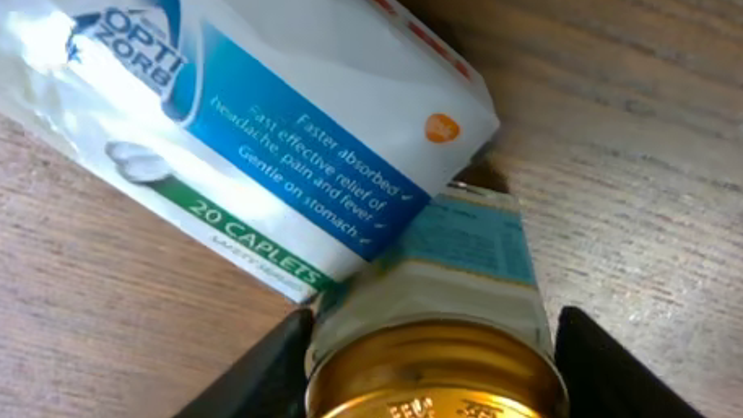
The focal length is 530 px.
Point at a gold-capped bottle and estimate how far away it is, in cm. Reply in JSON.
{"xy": [433, 376], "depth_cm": 6.8}
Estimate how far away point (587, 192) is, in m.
0.113
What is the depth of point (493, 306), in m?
0.078
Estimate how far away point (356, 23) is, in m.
0.072
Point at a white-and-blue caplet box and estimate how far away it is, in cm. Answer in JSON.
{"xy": [197, 67], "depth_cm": 6.9}
